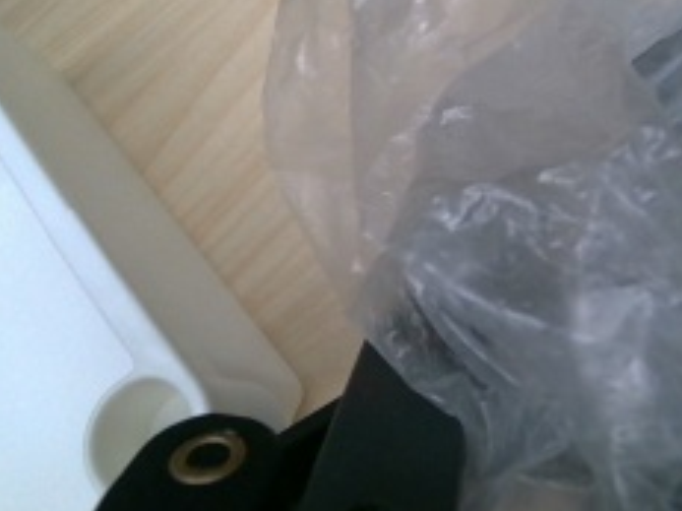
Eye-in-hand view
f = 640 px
Operator: does the spot at pixel (429, 438) sit closer to the lens than the spot at pixel (270, 285) does
Answer yes or no.
Robot: yes
Operator: need distance the spot at pixel (228, 471) to the spot at pixel (270, 285)
No need to be exact. Tell me briefly.
Robot: About 120 mm, straight-line.
Operator: Guess how far the spot at pixel (228, 471) is from the lens. No need to be exact. Tell me briefly.
Robot: Estimated at 63 mm.
Operator: Which is the more distant of the spot at pixel (48, 415) and the spot at pixel (175, 382)? Answer in a sentence.
Robot: The spot at pixel (48, 415) lies farther out.
Operator: Please compute the straight-line distance between the spot at pixel (149, 205) and the spot at pixel (175, 382). No need to be exact. Tell me briefly.
Robot: About 105 mm apart.
Operator: Can you tell how far the spot at pixel (172, 119) is from the camera? No need to be exact. Answer in a sentence.
Robot: I'd estimate 211 mm.
Operator: Give the 3D distance separating the spot at pixel (429, 438) and the spot at pixel (172, 119). No need to be exact. Tell me briefly.
Robot: Close to 171 mm.
